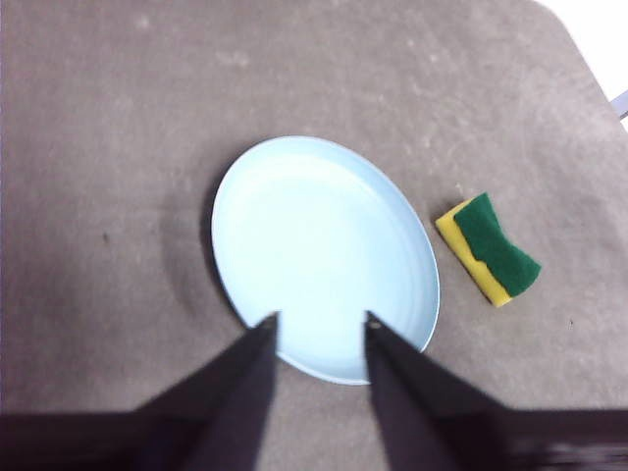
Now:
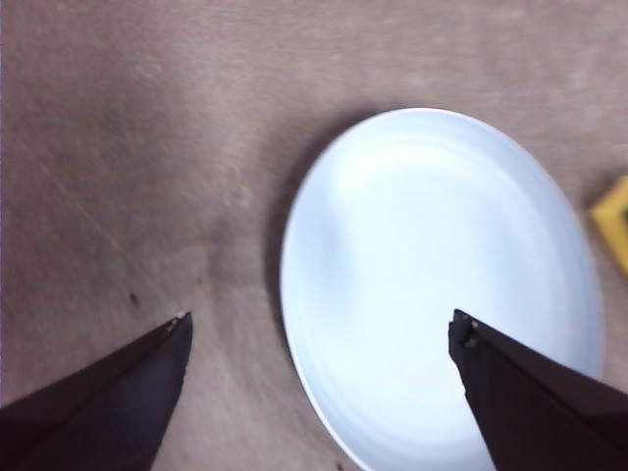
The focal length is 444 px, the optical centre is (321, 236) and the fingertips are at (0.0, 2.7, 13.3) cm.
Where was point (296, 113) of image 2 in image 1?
[225, 139]
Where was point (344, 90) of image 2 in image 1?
[258, 130]
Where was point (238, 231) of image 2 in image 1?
[182, 204]
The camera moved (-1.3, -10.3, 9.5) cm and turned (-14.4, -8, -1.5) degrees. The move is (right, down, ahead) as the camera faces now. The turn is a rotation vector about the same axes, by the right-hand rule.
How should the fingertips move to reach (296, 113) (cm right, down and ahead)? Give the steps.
Match in image 1: (225, 139)
Lens distortion: small
Corrected for the turn = (225, 139) rotated by (14.4, 8, 1.5) degrees = (287, 14)
Disparity in y = 14 - 113 = -99 px
Pixels from centre = 14 - 236 = -222 px
Depth = (focal length * move down - pixels from centre * move ahead) / disparity = (444 * (-10.3) - (-222) * 9.5) / (-99) = (-4573.2 - (-2109)) / (-99) = -2464.2 / (-99) = 24.9 cm
Right of the camera = (x - centre x) * depth / focal length = (296 - 321) * 24.9 / 444 = -1.4 cm
Down from the camera = (y - centre y) * depth / focal length = (113 - 236) * 24.9 / 444 = -6.9 cm
From the fingertips = (right, down, depth) - fingertips = (-1.4, -6.9, 24.9) - (0.0, 2.7, 13.3) = (-1.4, -9.6, 11.6) cm
If I closed now, would that point be between the fingertips? no
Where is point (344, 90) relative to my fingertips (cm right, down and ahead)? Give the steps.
Match in image 1: (258, 130)
Lens distortion: small
Corrected for the turn = (258, 130) rotated by (14.4, 8, 1.5) degrees = (322, 2)
Disparity in y = 2 - 90 = -88 px
Pixels from centre = 2 - 236 = -234 px
Depth = (focal length * move down - pixels from centre * move ahead) / disparity = (444 * (-10.3) - (-234) * 9.5) / (-88) = (-4573.2 - (-2223)) / (-88) = -2350.2 / (-88) = 26.7 cm
Right of the camera = (x - centre x) * depth / focal length = (344 - 321) * 26.7 / 444 = 1.4 cm
Down from the camera = (y - centre y) * depth / focal length = (90 - 236) * 26.7 / 444 = -8.8 cm
From the fingertips = (right, down, depth) - fingertips = (1.4, -8.8, 26.7) - (0.0, 2.7, 13.3) = (1.4, -11.5, 13.4) cm
If I closed now, would that point be between the fingertips? no
